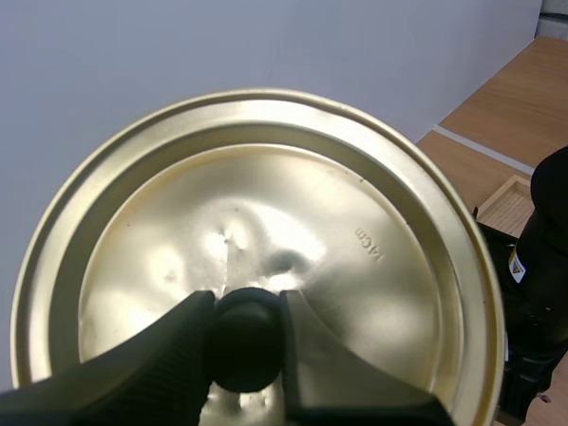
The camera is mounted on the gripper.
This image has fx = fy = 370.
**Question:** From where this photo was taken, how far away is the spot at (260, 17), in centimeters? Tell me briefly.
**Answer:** The z-distance from the camera to the spot at (260, 17) is 31.8 centimeters.

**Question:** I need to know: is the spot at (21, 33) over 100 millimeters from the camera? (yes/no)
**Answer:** Yes

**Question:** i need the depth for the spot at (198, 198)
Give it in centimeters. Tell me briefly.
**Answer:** In camera coordinates, the spot at (198, 198) has a depth of 14.2 centimeters.

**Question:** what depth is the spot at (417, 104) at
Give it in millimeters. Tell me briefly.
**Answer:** The spot at (417, 104) appears at a camera distance of 531 millimeters.

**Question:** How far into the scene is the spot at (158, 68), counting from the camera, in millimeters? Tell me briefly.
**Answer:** The spot at (158, 68) is at a depth of 289 millimeters.

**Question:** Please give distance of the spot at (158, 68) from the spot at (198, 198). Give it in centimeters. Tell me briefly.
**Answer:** Straight-line distance, the spot at (158, 68) to the spot at (198, 198): 19.4 centimeters.

